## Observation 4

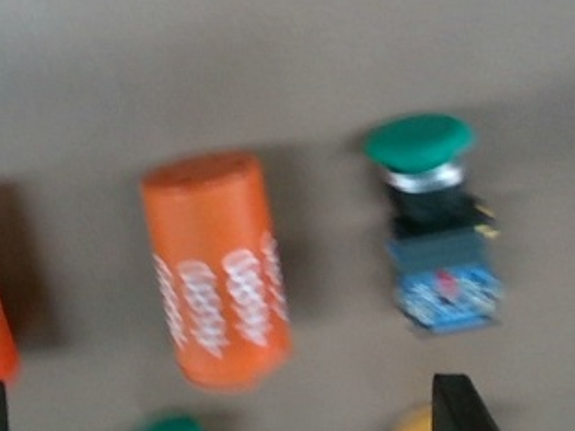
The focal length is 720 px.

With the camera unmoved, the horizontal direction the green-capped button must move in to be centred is left.
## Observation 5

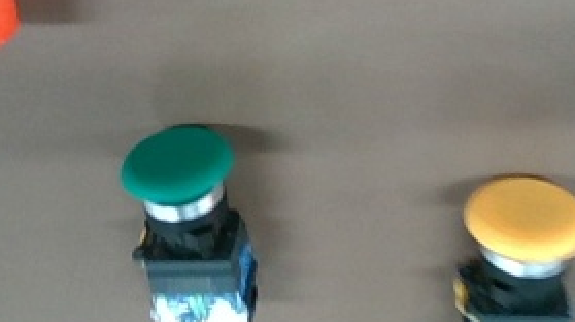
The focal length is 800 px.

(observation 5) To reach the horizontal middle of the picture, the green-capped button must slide right.
